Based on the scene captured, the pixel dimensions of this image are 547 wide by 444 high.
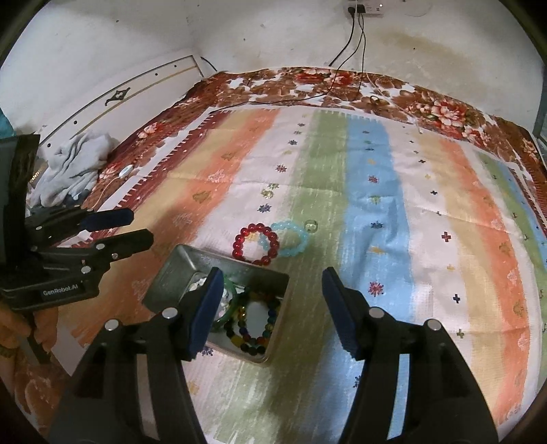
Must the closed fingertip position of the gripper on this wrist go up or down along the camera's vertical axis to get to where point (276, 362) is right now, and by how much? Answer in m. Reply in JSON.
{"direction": "down", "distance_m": 0.121}

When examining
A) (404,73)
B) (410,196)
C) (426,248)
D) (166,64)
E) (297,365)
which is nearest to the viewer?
(297,365)

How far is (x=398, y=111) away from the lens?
62.3 centimetres

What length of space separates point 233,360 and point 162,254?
19.3 centimetres

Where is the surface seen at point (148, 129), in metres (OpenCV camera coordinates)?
(-0.488, -0.357, 0.663)

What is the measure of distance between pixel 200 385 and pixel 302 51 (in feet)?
4.070

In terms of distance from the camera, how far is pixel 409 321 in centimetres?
19.7

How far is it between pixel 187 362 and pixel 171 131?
2.309ft

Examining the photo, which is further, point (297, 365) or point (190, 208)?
point (190, 208)

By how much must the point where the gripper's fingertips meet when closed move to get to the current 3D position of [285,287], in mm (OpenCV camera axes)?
(12, 34, 87)

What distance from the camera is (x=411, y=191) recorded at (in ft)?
1.129

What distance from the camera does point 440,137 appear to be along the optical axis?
501 millimetres

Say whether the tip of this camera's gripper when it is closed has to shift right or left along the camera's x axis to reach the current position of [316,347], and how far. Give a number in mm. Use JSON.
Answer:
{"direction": "right", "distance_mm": 48}

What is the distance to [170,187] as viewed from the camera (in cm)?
42.2

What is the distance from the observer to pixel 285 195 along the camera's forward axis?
37.1 cm

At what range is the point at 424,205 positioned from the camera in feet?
1.052

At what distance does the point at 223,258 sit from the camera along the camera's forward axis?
217 millimetres

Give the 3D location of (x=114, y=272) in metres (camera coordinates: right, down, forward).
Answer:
(-0.268, 0.087, 0.273)

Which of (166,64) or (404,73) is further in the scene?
(166,64)

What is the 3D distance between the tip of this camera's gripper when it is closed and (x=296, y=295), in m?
0.138

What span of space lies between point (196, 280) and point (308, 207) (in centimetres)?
21.0

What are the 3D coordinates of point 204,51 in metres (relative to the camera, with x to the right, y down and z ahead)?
(-0.415, -1.032, 0.913)

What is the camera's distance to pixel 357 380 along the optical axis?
167mm

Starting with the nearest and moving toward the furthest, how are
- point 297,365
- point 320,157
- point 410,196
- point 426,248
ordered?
point 297,365 < point 426,248 < point 410,196 < point 320,157

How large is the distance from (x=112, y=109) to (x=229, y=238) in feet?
2.796

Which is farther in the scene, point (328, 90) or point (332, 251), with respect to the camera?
point (328, 90)

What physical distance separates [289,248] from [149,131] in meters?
0.721
